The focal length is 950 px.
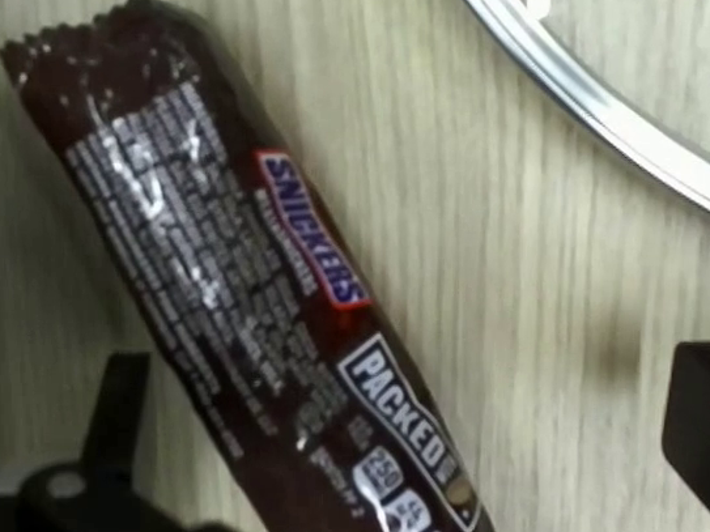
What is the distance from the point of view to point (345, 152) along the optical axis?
0.17 meters

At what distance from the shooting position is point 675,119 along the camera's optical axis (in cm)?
17.6

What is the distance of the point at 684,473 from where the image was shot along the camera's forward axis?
0.16 meters

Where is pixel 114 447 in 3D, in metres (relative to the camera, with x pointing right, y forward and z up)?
(-0.031, 0.121, -0.024)

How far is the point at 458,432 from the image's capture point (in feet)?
0.61

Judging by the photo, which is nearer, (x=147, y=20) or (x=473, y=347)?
(x=147, y=20)

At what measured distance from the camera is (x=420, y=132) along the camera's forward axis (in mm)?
174

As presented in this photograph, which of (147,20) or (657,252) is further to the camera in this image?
(657,252)

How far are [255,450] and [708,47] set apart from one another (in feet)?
0.34

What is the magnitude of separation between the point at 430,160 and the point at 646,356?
0.178ft

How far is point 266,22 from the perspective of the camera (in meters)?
0.17

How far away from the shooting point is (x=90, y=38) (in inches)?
5.85

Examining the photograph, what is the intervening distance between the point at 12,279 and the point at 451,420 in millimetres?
88

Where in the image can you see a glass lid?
(641, 147)

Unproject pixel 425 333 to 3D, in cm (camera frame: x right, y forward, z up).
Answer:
(1.3, 18.2, -1.3)

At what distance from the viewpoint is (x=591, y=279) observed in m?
0.18

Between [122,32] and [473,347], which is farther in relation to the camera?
[473,347]

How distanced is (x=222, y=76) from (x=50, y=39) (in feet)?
0.09
